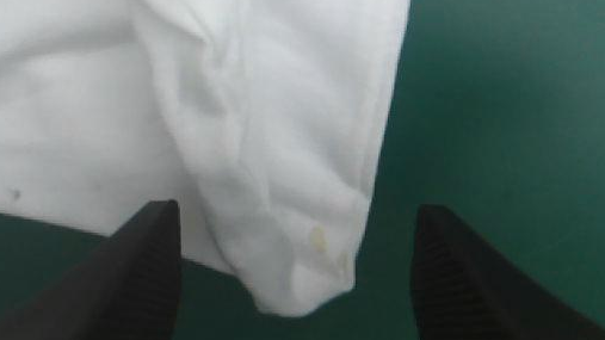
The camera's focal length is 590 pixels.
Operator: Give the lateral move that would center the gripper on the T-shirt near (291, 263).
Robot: left: 0.1 centimetres
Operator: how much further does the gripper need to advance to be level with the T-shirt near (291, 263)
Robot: 1.2 centimetres
